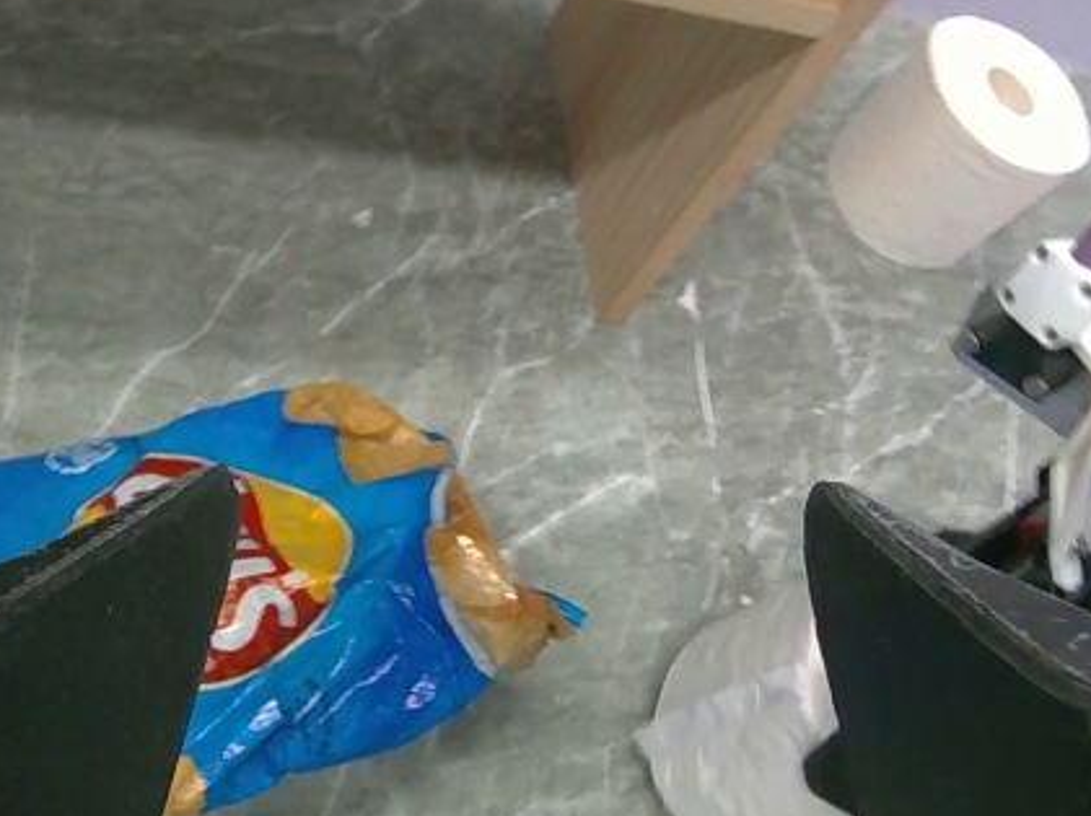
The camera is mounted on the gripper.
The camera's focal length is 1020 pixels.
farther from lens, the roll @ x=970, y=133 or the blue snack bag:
the roll
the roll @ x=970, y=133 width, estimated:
5.8 inches
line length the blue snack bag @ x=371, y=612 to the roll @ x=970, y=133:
16.0 inches
